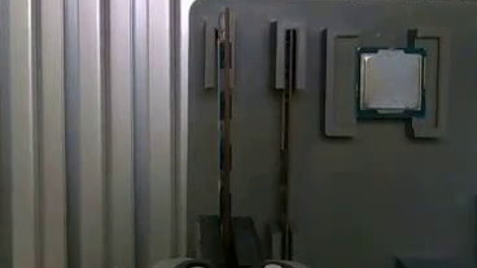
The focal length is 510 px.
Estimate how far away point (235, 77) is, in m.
0.277
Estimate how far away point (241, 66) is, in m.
0.277
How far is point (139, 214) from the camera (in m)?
0.292
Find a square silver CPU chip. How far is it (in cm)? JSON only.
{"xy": [392, 91], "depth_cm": 26.6}
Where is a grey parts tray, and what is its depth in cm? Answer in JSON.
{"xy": [384, 190], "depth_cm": 28.0}
